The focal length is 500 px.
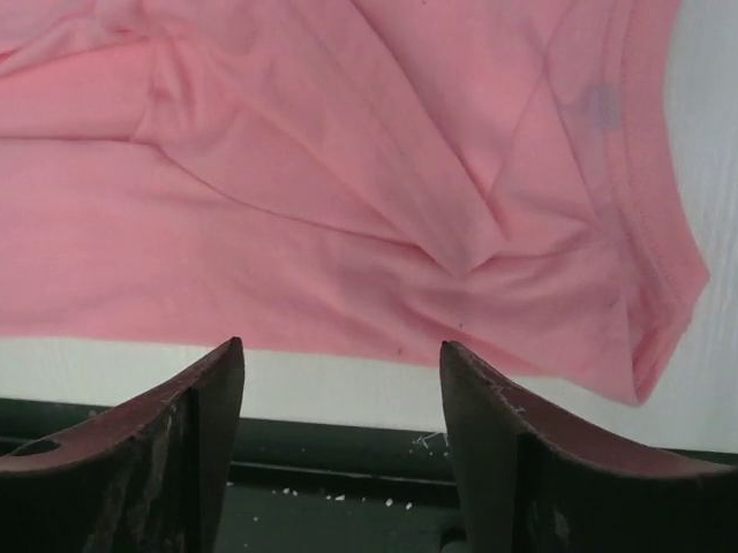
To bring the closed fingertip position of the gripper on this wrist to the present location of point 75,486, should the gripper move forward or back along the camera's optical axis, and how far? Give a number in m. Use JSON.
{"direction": "back", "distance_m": 0.092}

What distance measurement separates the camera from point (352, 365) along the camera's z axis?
9.43 inches

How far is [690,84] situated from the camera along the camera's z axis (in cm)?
18.6

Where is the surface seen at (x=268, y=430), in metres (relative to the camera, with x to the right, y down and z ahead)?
(-0.053, 0.081, 0.258)

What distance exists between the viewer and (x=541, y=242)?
20.9 centimetres

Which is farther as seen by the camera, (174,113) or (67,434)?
(174,113)

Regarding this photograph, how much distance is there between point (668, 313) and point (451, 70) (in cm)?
13.2

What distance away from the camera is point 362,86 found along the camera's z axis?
8.19 inches

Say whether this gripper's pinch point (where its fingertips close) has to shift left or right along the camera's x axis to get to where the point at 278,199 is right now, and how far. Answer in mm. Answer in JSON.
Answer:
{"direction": "left", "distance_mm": 33}

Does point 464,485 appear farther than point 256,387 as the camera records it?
No

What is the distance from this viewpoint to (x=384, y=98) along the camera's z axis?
207mm

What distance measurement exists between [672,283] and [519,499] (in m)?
0.159

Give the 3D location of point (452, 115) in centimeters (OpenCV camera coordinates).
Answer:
(3.4, -6.5, 20.4)

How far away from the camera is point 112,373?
0.882ft

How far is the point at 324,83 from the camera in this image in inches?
8.30

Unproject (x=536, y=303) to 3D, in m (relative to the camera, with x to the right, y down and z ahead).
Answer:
(0.071, 0.012, 0.215)

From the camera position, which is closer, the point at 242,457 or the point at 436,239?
the point at 436,239

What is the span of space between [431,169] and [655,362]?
12.3 centimetres

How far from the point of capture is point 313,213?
225mm

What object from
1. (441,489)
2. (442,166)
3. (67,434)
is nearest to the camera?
(67,434)

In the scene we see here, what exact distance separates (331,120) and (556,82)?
91mm

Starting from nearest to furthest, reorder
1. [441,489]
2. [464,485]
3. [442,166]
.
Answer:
[464,485], [442,166], [441,489]

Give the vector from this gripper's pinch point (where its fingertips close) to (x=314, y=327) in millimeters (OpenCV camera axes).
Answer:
(-18, 3, 90)

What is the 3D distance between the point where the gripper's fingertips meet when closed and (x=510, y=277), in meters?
0.097

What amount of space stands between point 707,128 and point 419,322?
0.441ft

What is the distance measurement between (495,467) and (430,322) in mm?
133

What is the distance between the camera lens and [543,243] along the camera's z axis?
20.9cm
